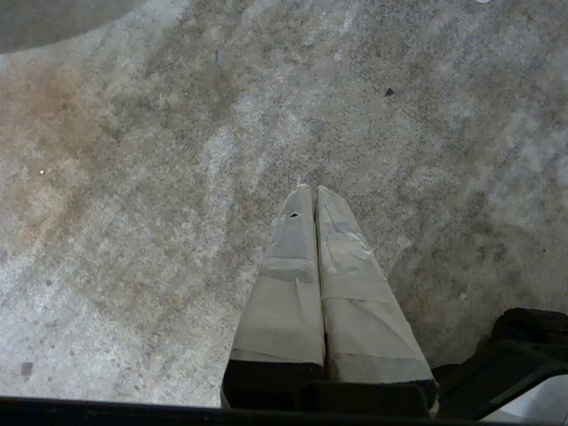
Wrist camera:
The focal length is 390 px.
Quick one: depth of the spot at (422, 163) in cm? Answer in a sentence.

From the lens, the spot at (422, 163) is about 56.3 cm away.

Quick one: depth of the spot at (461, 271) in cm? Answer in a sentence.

From the lens, the spot at (461, 271) is about 56.9 cm away.

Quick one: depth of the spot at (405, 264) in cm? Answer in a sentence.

From the lens, the spot at (405, 264) is about 56.9 cm away.

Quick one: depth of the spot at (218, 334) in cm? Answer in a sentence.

From the lens, the spot at (218, 334) is about 57.2 cm away.

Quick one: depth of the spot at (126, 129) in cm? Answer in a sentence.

From the lens, the spot at (126, 129) is about 56.1 cm away.

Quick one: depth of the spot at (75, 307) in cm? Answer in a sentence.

From the lens, the spot at (75, 307) is about 56.9 cm away.

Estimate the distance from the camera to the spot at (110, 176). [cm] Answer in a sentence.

Measured from the camera, the spot at (110, 176) is 56.3 cm away.

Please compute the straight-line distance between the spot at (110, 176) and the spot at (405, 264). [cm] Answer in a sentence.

A string stretched from the spot at (110, 176) to the spot at (405, 264) would measure 45.7 cm.

